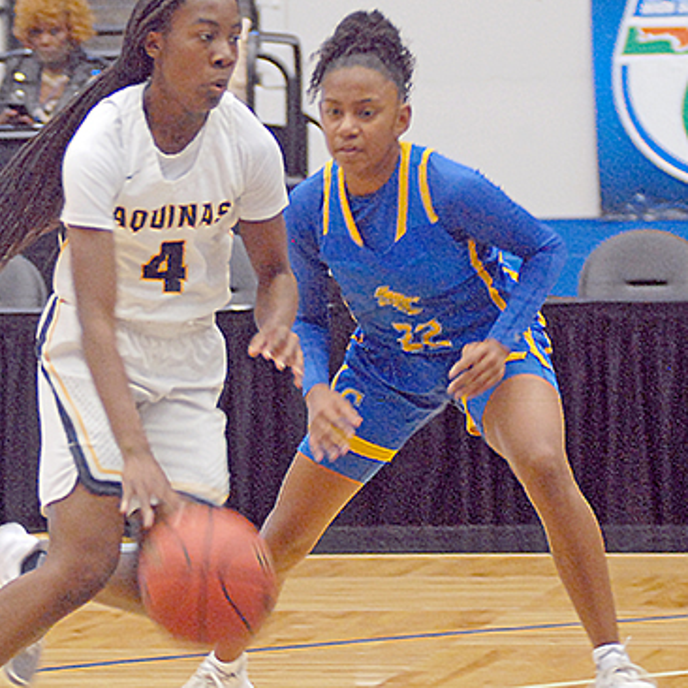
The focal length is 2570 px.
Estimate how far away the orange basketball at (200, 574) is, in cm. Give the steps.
Opposite edges: (207, 506), (207, 646)
Physical size ≈ 25.2 cm
Apparent size = 646 − 506 = 140 px
Depth = focal length × physical size ÷ apparent size = 2570 × 25.2 ÷ 140 = 462.6 cm
